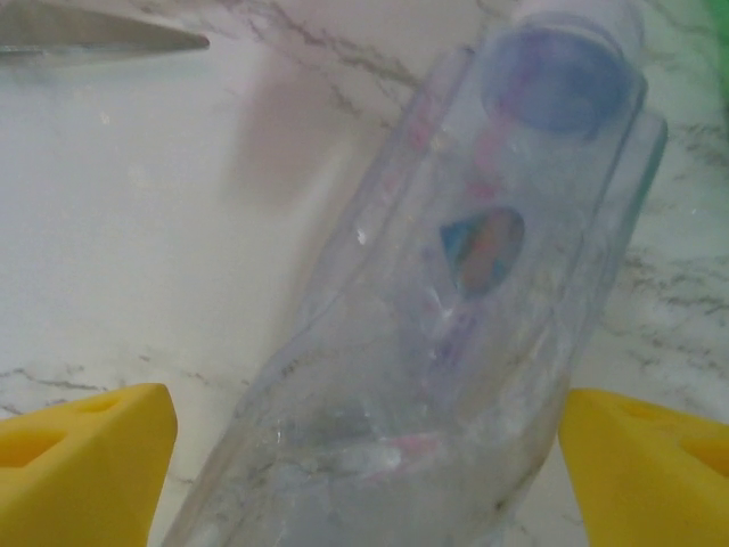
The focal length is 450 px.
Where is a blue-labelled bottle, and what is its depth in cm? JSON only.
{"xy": [399, 426], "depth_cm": 10.9}
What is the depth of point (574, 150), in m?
0.14
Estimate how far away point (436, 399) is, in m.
0.11
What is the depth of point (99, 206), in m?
0.12
